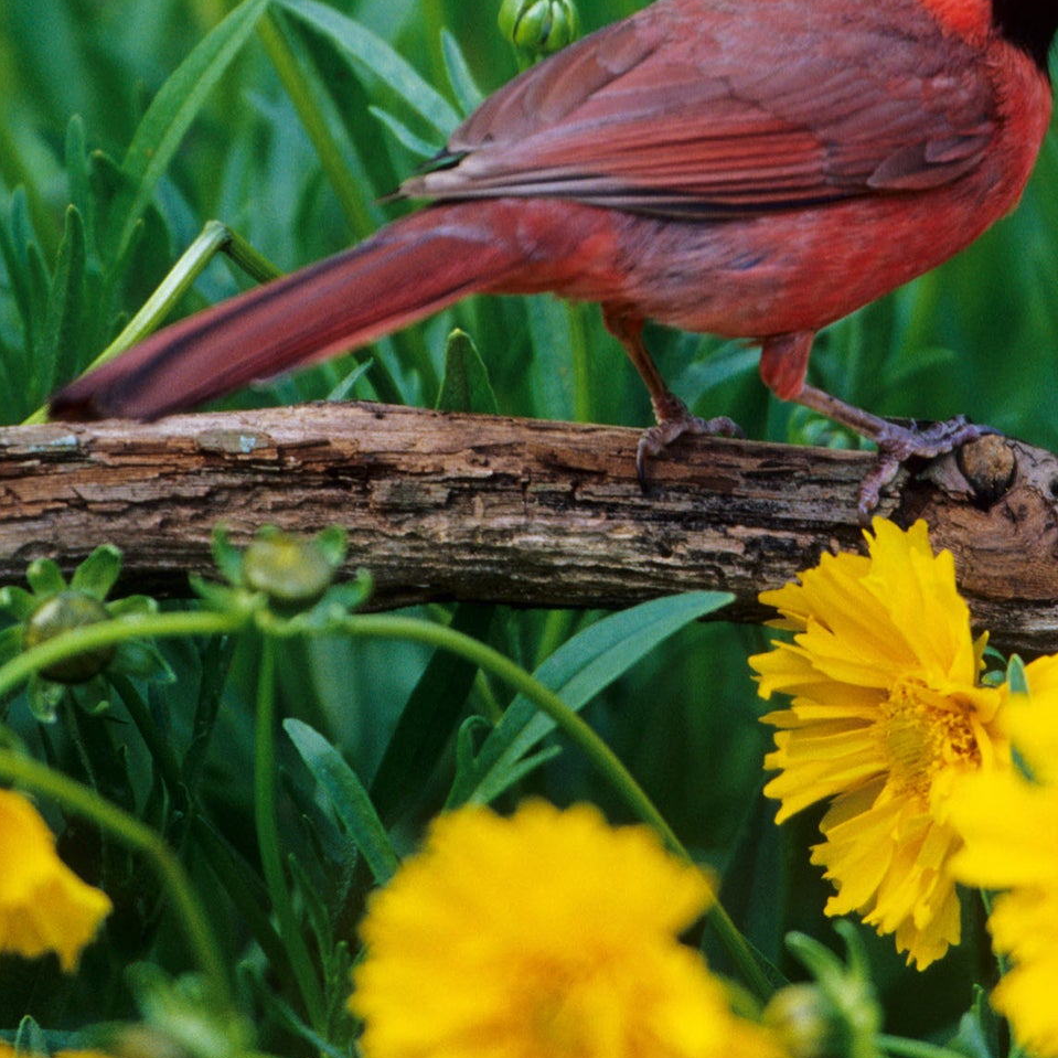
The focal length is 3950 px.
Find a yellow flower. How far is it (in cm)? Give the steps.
Pixel: (890, 724)
Edges: (880, 517), (905, 954)
Size in the image = sqrt((905 - 880)^2 + (954 - 517)^2) = 438 px
Physical size: about 6.8 cm
Depth = focal length * physical size / size in the image = 3950 * 6.8 / 438 = 61.3 cm
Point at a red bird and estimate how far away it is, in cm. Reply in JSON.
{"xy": [734, 134], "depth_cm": 67.1}
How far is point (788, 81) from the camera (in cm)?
68.0
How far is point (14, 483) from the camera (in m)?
0.617
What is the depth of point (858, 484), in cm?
66.1
